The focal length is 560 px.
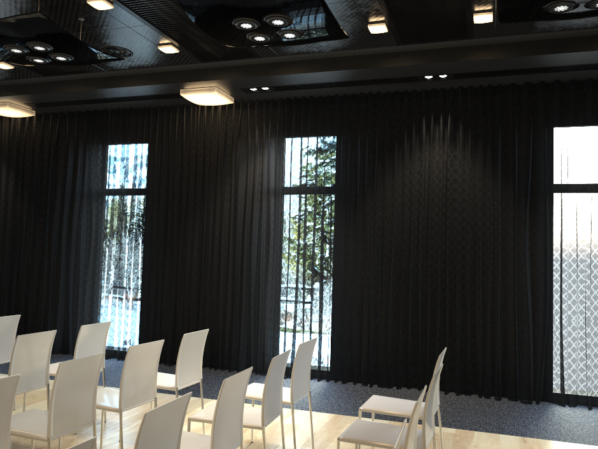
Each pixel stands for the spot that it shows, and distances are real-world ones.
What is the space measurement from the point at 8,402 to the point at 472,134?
5246 millimetres

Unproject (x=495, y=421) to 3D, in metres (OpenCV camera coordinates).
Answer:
(1.85, 1.85, 5.30)

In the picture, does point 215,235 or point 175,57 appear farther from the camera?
point 215,235

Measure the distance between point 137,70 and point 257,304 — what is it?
3194 millimetres

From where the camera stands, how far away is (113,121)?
7944 mm

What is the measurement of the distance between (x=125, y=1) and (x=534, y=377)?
18.2 feet

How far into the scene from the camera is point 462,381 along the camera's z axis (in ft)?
20.5

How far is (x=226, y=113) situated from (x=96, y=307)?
3.21 m

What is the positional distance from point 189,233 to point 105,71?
88.7 inches

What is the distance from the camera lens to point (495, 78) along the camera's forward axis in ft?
20.3

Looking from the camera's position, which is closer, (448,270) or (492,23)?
(492,23)

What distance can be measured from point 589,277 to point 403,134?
8.36 ft

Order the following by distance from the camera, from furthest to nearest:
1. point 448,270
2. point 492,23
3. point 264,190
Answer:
1. point 264,190
2. point 448,270
3. point 492,23

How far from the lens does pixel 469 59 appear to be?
5675 mm

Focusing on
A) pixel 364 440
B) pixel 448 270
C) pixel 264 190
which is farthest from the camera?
pixel 264 190

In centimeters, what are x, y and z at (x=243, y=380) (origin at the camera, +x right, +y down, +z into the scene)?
(-30, 84, 307)

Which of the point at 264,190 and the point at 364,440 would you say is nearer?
the point at 364,440

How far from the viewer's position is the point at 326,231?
6847 millimetres

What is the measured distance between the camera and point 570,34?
531 cm

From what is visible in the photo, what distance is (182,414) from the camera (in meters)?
2.51

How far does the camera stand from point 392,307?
6.45 meters

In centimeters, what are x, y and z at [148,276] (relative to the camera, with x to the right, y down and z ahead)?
(-200, 69, 754)

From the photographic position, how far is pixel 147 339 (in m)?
7.54
